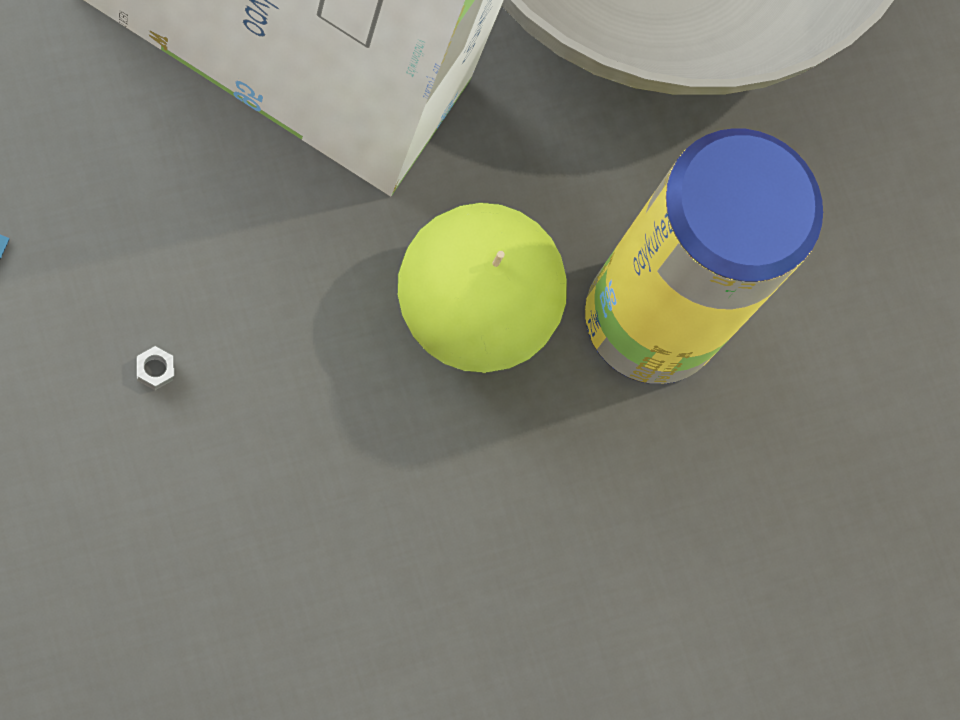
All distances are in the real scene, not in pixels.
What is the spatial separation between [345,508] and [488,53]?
191 mm

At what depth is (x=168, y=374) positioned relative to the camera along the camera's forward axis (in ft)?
2.697

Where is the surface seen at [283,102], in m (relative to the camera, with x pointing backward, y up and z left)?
(-0.841, 0.095, 0.073)

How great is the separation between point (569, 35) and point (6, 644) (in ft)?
1.019

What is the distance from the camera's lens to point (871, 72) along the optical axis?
2.991 feet

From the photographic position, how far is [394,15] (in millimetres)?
731

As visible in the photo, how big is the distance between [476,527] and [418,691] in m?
0.064

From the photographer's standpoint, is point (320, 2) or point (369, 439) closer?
point (320, 2)

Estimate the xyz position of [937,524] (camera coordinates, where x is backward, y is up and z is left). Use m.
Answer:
(-0.863, -0.062, -0.174)

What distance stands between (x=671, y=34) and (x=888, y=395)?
0.165 meters

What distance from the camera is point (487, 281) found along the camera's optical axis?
0.800 metres

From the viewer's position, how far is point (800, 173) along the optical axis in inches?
29.34

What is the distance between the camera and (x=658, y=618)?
835 mm

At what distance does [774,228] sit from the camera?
73.8cm

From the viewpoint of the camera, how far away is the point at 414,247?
816 mm

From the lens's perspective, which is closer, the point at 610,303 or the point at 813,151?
the point at 610,303

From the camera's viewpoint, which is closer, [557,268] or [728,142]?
[728,142]

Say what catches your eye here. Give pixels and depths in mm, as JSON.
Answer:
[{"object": "can", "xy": [703, 255], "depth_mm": 734}]
